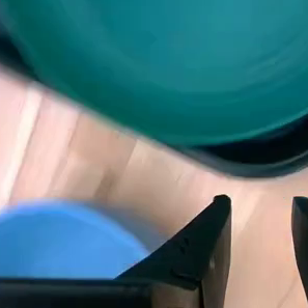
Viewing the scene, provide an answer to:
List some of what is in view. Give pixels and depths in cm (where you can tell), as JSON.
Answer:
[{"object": "blurred blue bowl", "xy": [52, 244]}, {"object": "green plate", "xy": [197, 48], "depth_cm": 20.3}]

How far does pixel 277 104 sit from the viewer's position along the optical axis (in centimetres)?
17.1

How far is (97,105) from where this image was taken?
196 millimetres

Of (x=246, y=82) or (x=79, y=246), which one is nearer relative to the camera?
(x=246, y=82)

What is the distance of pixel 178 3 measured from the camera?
0.206 metres

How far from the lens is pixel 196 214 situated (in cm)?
8.7

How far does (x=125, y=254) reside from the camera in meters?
0.239

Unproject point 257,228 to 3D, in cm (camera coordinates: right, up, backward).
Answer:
(6.7, -4.8, -20.8)

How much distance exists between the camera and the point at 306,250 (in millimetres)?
84

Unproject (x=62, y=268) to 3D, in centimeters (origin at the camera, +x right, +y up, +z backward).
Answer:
(-6.3, -8.1, -25.3)

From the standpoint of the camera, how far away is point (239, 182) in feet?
0.686

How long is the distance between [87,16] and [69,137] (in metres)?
0.081

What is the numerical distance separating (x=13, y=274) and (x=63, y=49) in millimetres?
145

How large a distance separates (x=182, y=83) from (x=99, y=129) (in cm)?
6.8

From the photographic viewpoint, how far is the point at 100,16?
0.222m

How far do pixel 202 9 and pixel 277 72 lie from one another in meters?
0.060

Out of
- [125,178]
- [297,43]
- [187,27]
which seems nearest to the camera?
[297,43]

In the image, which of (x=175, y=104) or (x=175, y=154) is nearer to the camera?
(x=175, y=104)
